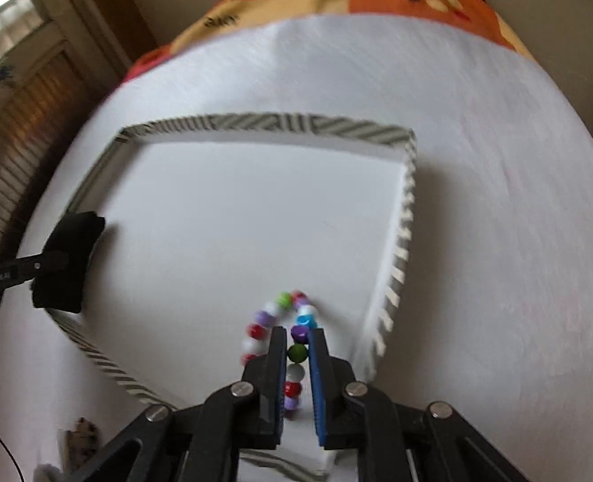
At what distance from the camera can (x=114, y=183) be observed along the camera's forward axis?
276mm

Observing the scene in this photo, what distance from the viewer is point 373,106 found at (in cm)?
23.1

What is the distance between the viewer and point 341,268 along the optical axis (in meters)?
0.17

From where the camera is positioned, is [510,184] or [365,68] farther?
[365,68]

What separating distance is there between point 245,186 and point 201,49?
0.810 feet

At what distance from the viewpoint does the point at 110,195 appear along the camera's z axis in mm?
267

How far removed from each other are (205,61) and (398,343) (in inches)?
14.55

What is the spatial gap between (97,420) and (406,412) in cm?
23.6

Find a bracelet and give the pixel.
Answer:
(281, 313)

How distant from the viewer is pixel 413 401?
12.7 cm

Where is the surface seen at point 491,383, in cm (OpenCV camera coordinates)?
(12.1, 8.4, 12.0)

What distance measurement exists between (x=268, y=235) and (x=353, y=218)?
6.2 centimetres

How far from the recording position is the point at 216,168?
0.24 metres

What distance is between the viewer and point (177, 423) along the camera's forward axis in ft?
0.20

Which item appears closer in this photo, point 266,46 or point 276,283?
point 276,283

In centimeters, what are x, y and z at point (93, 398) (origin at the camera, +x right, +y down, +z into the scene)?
(-17.5, 13.0, 15.7)

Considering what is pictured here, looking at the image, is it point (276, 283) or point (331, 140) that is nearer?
point (276, 283)

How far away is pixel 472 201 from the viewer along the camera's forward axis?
7.12 inches
